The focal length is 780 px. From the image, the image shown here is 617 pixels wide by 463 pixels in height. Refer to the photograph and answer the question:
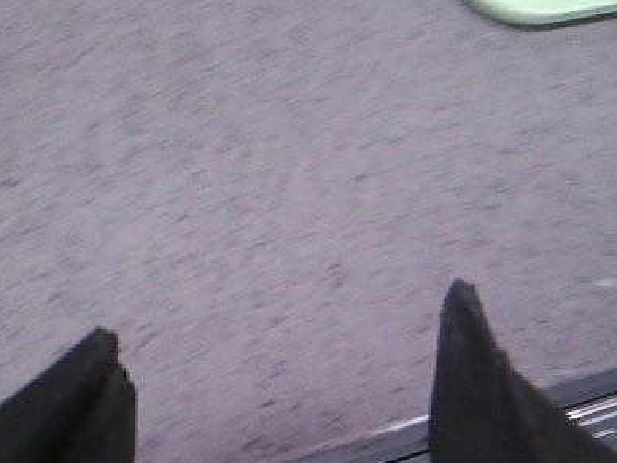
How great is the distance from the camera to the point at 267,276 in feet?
0.952

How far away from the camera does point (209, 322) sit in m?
0.280

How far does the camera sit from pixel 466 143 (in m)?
0.326

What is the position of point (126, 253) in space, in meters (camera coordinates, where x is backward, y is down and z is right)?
(-0.289, 0.008, -0.067)

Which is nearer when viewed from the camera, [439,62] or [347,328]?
[347,328]

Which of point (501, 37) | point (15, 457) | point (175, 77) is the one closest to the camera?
point (15, 457)

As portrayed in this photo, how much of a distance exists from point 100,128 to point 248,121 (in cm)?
5.9

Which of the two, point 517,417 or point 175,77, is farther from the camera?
point 175,77

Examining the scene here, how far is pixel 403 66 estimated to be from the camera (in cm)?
34.2

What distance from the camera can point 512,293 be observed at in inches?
11.69

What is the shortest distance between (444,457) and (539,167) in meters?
0.229

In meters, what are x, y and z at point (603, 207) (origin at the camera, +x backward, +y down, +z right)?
(-0.319, -0.010, 0.120)

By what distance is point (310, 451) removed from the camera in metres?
0.263

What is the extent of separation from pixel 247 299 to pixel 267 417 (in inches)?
1.71

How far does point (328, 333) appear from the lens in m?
0.283

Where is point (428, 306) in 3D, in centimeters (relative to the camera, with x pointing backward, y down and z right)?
(-29.1, 2.8, 4.5)

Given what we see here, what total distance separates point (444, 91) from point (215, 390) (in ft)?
0.533

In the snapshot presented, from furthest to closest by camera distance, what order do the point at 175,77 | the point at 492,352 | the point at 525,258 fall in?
the point at 175,77, the point at 525,258, the point at 492,352

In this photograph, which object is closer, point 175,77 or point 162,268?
point 162,268

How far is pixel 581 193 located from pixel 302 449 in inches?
6.10

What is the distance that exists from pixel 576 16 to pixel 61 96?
0.232 meters

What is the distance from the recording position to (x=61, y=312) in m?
0.276

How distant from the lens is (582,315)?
0.970 feet
